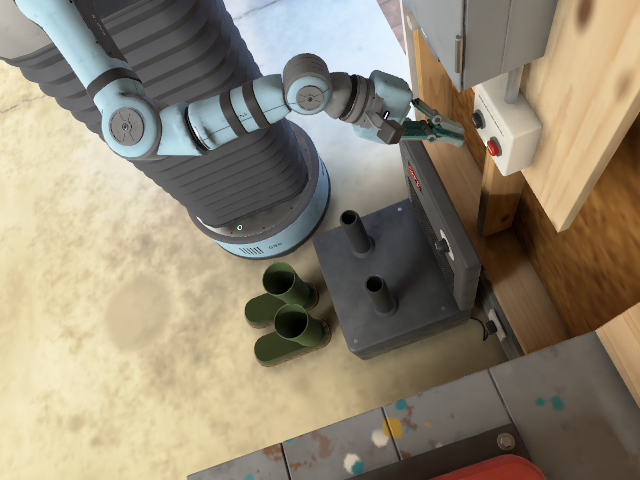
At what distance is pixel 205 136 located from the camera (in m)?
0.623

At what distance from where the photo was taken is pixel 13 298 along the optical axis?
79.25 inches

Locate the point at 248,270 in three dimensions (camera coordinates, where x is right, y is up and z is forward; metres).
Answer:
(-0.270, -0.115, 1.777)

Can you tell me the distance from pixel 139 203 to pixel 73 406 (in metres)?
0.834

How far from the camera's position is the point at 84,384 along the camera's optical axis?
1782 millimetres

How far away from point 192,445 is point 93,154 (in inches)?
54.80

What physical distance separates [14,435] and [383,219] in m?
1.602

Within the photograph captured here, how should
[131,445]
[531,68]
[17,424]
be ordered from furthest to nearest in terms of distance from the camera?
[17,424], [131,445], [531,68]

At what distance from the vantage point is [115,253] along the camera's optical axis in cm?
196.1

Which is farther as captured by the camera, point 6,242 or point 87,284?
point 6,242

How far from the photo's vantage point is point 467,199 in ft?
4.619

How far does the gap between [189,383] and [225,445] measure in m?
0.254

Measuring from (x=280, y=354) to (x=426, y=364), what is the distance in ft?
1.552

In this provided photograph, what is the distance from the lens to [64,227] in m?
2.081

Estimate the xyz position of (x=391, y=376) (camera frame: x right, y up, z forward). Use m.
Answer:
(0.230, -0.438, 1.514)

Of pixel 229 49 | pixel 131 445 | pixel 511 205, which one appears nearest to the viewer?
pixel 229 49

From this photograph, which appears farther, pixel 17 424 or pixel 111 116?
pixel 17 424

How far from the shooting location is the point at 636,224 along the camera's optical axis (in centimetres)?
70.9

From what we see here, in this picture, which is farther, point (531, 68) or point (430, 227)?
point (430, 227)

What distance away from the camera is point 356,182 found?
179.3 centimetres

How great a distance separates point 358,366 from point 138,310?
893 millimetres

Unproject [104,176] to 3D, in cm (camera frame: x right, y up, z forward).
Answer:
(-97.2, 28.7, 212.7)

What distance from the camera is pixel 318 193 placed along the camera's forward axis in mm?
1602
